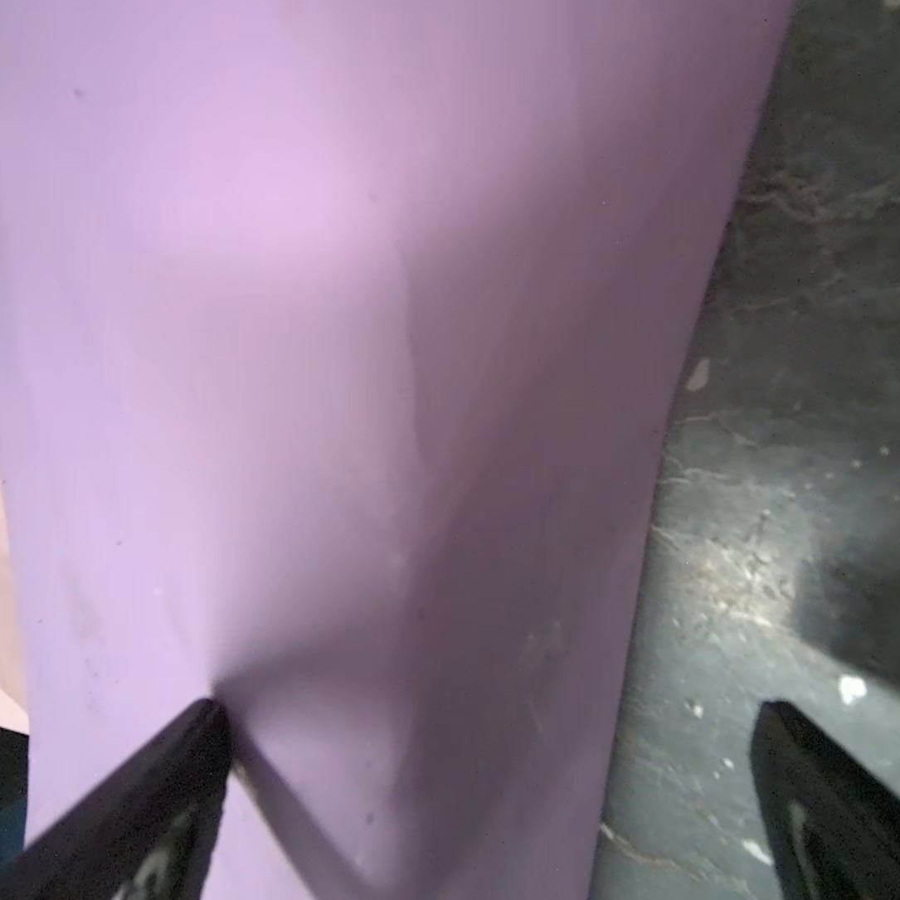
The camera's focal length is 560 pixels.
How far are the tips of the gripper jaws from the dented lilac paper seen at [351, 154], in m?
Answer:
0.085
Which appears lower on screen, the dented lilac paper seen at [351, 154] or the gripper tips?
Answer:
the gripper tips
